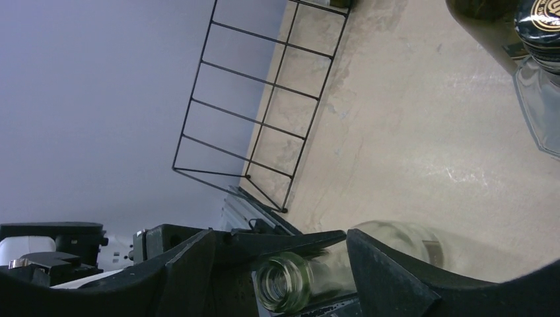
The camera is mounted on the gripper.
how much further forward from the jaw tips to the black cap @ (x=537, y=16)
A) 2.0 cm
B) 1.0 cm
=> A)
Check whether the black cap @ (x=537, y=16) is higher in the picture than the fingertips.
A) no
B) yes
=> B)
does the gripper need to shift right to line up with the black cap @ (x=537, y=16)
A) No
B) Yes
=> B)
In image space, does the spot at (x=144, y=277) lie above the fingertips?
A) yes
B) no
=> B)
